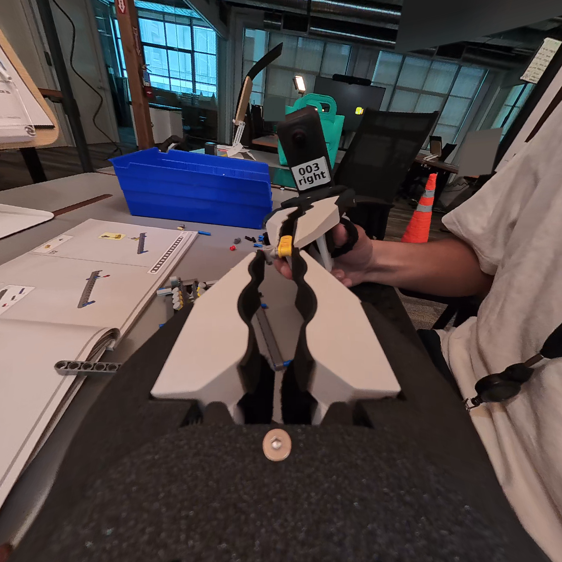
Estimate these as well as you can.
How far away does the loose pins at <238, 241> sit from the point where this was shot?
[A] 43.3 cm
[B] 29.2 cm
A
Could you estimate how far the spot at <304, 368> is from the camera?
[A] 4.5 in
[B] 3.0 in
B
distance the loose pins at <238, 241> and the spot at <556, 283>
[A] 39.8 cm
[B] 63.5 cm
A
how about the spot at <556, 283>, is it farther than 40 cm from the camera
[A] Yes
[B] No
B
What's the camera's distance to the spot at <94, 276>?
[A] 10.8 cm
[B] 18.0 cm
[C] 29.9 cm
C
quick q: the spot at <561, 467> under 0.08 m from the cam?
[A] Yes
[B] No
B
